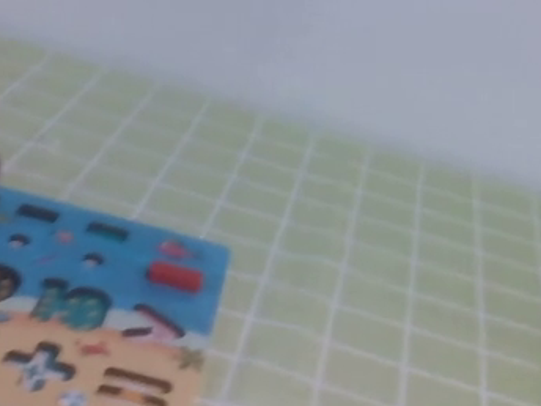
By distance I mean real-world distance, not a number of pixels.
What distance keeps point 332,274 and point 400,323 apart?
5.7 centimetres

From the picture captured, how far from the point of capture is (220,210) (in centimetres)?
66.0

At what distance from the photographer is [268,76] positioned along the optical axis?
80.0 cm

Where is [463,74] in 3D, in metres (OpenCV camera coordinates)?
(0.157, -0.105, 0.772)

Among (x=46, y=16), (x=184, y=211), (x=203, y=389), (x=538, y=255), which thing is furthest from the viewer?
(x=46, y=16)

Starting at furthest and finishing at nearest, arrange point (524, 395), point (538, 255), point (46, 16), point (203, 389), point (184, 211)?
point (46, 16) > point (538, 255) > point (184, 211) > point (524, 395) > point (203, 389)

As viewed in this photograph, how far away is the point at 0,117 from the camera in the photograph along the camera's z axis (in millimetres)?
701

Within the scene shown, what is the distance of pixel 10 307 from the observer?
51.3 cm

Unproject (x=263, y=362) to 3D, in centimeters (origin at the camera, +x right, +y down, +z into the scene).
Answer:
(-0.4, 8.8, 52.9)

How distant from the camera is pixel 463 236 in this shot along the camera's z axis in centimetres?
70.8

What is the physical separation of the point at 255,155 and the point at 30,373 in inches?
12.35

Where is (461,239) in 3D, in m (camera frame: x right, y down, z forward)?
(0.141, 0.027, 0.705)

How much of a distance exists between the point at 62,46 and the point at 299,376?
16.56 inches

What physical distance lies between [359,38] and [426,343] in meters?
0.29

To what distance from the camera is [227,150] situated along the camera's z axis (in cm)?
74.1

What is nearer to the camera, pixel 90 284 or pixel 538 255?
pixel 90 284

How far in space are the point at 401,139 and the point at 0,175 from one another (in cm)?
34.2

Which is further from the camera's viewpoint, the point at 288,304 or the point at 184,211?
the point at 184,211

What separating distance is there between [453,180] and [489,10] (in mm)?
143

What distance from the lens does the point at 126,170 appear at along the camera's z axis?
2.221 ft

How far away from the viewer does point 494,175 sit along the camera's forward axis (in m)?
0.81

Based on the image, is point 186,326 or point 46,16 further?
point 46,16

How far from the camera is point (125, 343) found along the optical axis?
0.51 metres
